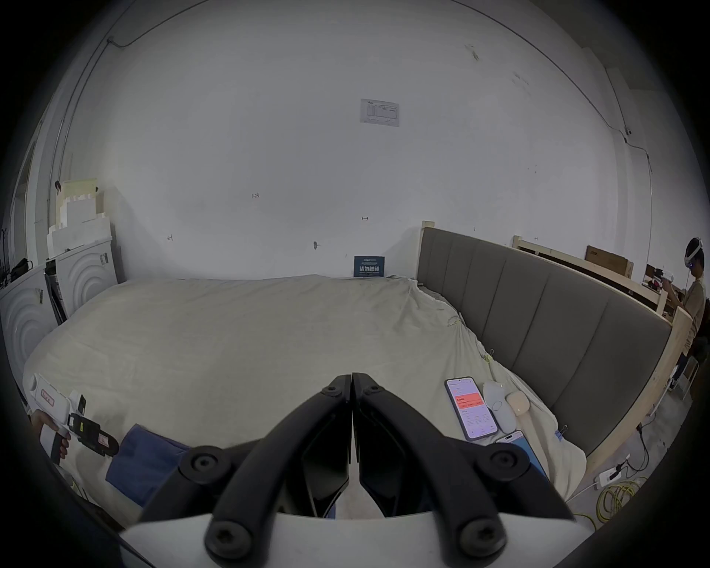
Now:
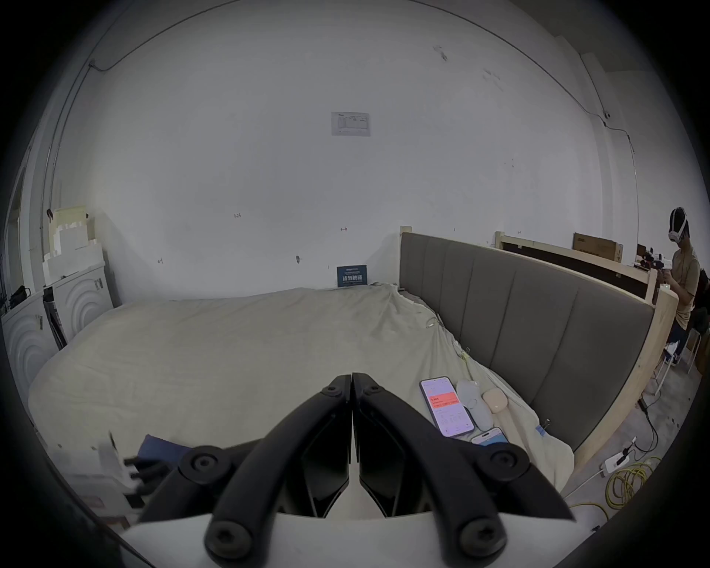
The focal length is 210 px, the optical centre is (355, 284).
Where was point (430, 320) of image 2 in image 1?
[452, 318]
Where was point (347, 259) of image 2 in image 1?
[366, 249]
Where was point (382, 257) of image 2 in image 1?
[401, 251]
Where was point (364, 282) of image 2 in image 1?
[381, 274]
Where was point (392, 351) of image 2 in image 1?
[415, 347]
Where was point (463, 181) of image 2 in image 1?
[486, 181]
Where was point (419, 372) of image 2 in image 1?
[444, 371]
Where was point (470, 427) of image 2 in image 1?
[494, 429]
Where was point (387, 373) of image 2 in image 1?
[412, 370]
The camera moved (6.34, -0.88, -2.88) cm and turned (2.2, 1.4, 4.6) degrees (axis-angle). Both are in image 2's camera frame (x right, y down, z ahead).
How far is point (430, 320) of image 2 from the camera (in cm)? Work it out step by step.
In image 1: (452, 318)
Lens distortion: too large to triangulate
Depth by eye ≈ 70.5 cm
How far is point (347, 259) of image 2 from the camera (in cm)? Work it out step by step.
In image 1: (366, 249)
Lens distortion: small
Without the rotation = (366, 249) rotated by (-2.2, -1.4, -4.6) degrees = (358, 257)
Parallax in x = 358 - 347 = 11 px
Pixels from centre = 358 - 355 = 3 px
Depth = (focal length * move right - pixels from centre * move ahead) / parallax = (210 * 6.34 - 3 * (-2.88)) / 11 = (1331.4 - (-8.64)) / 11 = 1340.04 / 11 = 121.8 cm
